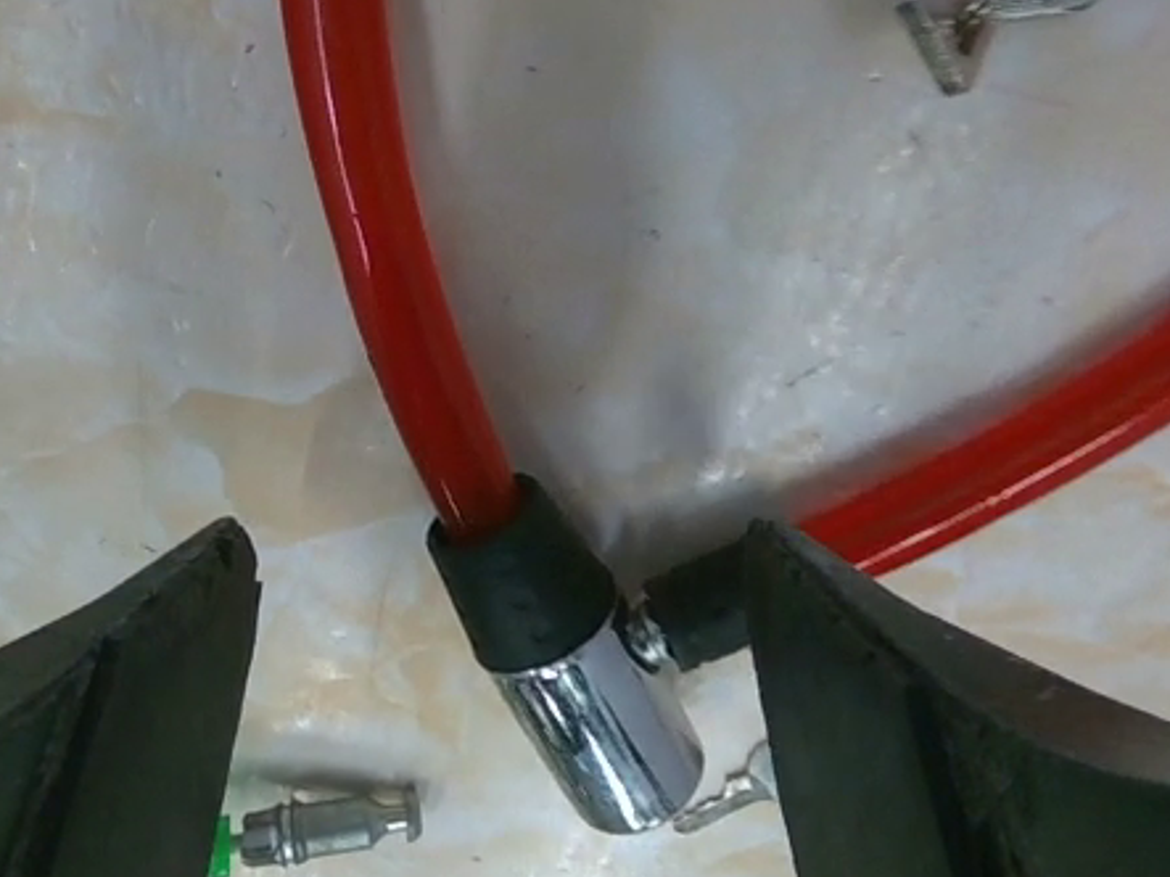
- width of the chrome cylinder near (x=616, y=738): 2.3 cm
